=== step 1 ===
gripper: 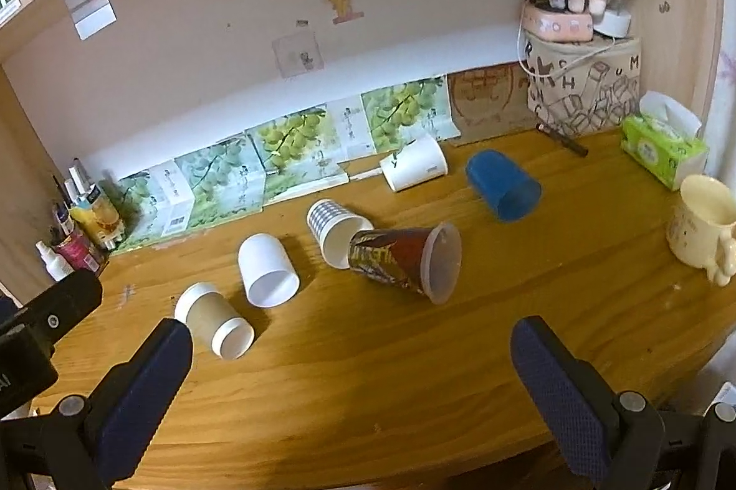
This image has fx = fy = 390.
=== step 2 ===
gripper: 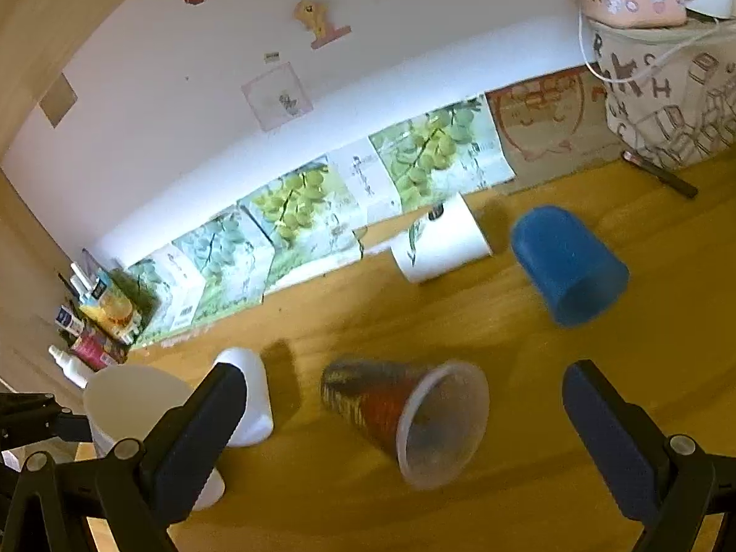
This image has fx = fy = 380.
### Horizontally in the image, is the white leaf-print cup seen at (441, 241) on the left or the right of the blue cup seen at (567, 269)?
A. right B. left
B.

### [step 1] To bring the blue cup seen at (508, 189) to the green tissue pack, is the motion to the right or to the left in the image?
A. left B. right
B.

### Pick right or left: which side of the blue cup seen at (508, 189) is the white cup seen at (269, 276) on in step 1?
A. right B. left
B.

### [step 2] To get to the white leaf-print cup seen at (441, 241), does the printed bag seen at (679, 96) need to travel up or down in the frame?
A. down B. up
A.

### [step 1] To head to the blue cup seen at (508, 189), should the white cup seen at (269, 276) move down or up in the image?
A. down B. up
B.

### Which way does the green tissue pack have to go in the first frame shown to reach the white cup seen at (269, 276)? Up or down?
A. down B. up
A.

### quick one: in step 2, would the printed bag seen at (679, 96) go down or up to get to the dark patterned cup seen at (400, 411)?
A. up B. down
B.

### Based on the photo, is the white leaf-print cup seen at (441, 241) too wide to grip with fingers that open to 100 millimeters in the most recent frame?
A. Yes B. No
B.

